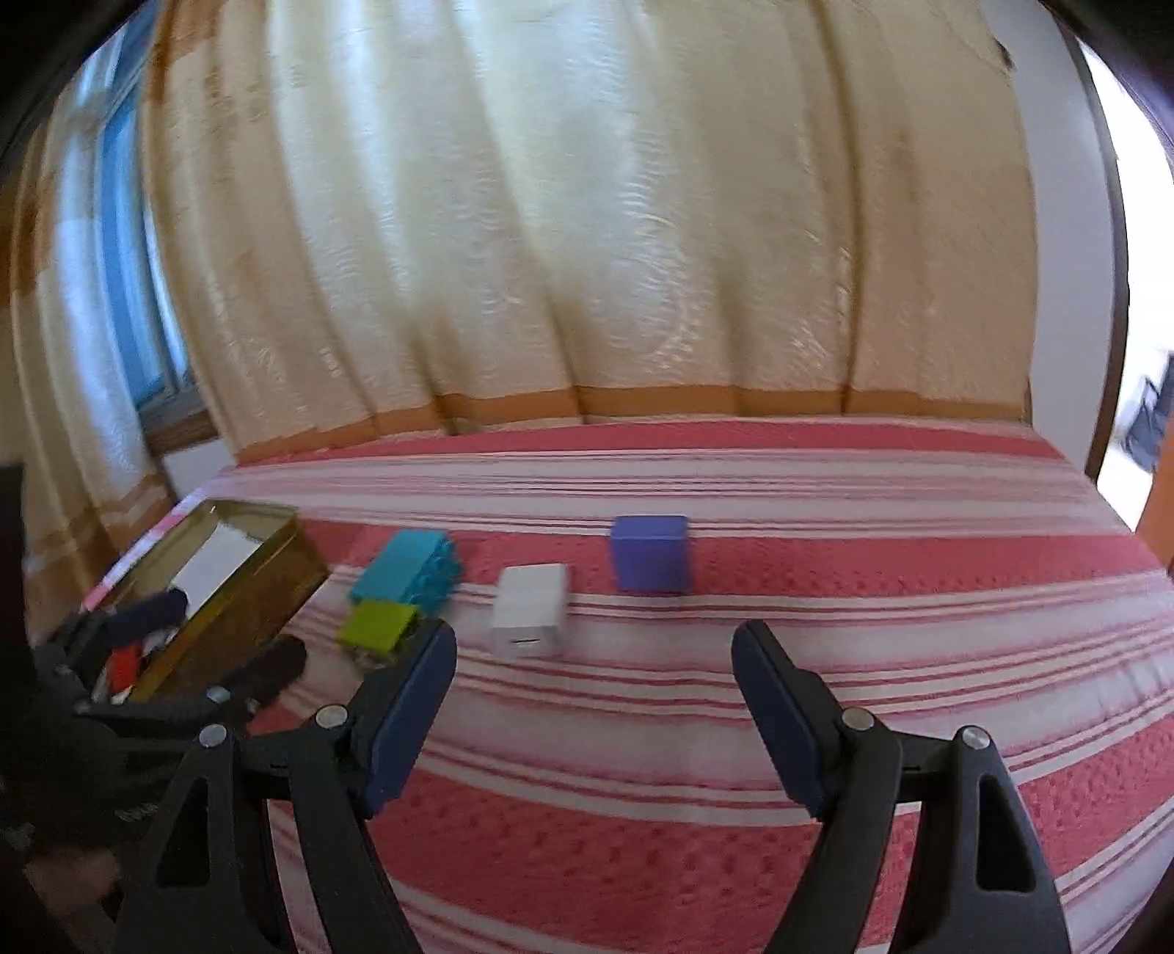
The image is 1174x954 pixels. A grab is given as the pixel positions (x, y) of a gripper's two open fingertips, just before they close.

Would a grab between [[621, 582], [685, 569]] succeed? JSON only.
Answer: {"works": false, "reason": "too_narrow"}

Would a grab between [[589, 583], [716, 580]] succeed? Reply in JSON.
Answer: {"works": true}

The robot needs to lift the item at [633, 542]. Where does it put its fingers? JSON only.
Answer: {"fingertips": [[593, 586], [711, 564]]}

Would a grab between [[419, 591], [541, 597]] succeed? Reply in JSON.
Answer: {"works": false, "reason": "finger_hits_object"}

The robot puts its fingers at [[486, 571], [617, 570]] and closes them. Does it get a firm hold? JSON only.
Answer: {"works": false, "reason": "slips"}

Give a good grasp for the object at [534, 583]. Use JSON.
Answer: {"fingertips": [[484, 617], [590, 613]]}

